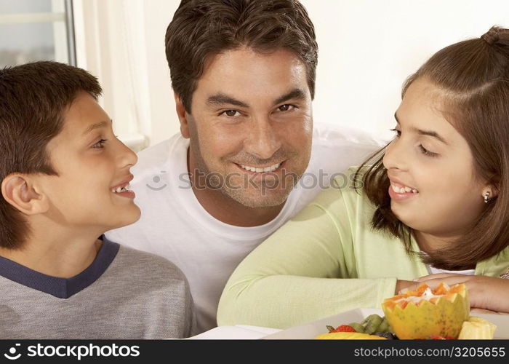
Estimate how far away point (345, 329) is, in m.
1.235
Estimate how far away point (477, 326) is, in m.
1.211
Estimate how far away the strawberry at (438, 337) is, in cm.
121.4
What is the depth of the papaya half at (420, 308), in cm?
121.5
